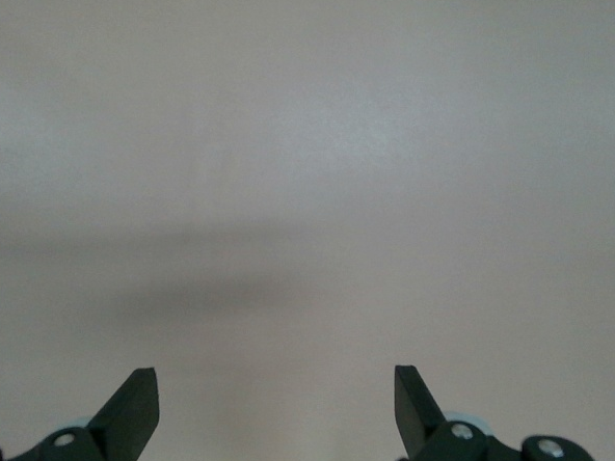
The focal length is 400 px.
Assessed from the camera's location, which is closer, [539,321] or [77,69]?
[77,69]

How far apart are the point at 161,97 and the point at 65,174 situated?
0.187 metres

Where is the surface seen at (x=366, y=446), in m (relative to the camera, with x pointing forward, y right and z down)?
(0.669, 0.097, 0.360)

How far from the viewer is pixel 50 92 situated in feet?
1.891

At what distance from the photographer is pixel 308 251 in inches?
24.36

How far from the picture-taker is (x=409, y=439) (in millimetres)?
126

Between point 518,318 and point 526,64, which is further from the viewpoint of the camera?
point 518,318

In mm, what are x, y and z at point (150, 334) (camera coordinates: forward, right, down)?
(632, -249, 165)

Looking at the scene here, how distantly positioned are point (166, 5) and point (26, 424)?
694 millimetres

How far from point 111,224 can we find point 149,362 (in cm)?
22.7

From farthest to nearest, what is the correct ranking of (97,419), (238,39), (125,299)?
(125,299), (238,39), (97,419)

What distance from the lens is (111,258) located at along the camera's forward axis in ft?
2.012

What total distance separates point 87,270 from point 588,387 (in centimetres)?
82.6

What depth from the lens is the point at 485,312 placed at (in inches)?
25.14

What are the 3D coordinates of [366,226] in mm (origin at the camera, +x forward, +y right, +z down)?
(615, 89, -6)

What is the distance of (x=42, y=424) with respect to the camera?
0.649 meters

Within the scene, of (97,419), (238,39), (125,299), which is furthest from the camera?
(125,299)

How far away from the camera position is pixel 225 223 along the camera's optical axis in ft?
2.002

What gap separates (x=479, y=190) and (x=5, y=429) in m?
0.848

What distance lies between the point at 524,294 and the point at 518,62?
352 millimetres

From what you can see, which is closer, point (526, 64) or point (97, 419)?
point (97, 419)

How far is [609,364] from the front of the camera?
65.6cm

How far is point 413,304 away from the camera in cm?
63.4
